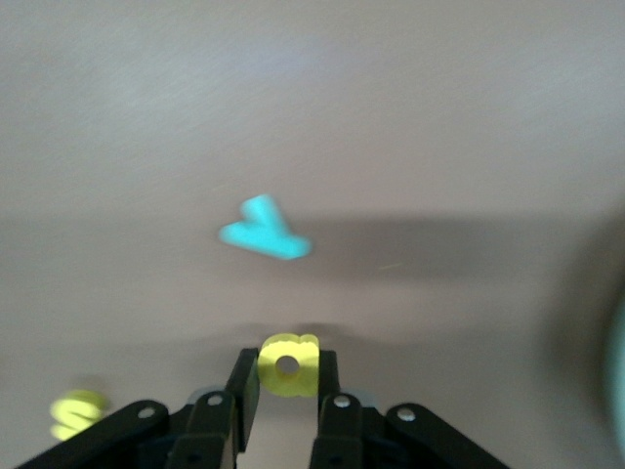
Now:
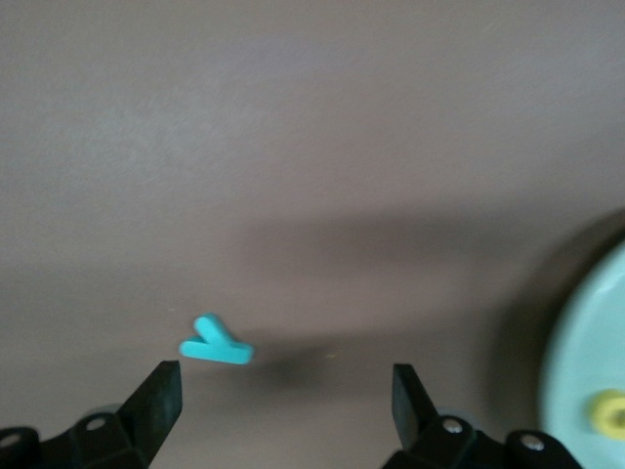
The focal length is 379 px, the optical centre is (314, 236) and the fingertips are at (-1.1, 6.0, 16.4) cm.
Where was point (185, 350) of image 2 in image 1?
[228, 233]
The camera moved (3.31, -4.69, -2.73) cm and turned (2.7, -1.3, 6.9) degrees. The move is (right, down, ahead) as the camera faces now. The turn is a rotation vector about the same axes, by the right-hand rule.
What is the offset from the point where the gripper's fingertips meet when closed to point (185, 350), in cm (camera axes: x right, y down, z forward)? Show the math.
Same point in image 1: (228, 233)
Lens distortion: small
Corrected for the turn = (228, 233) rotated by (-2.7, 1.3, -6.9) degrees = (238, 261)
Shift in y = 261 - 350 = -89 px
Pixels from centre = 261 - 236 = 25 px
Depth = (focal length · move down - pixels from centre · move ahead) / shift = (379 · (-4.69) - 25 · (-2.73)) / (-89) = (-1777.51 - (-68.25)) / (-89) = -1709.26 / (-89) = 19.2 cm
Right of the camera = (x - centre x) · depth / focal length = (185 - 314) · 19.2 / 379 = -6.5 cm
Down from the camera = (y - centre y) · depth / focal length = (350 - 236) · 19.2 / 379 = 5.8 cm
Offset = (right, down, depth) - fingertips = (-6.5, 5.8, 19.2) - (-1.1, 6.0, 16.4) = (-5.4, -0.2, 2.8) cm
Between the fingers? no
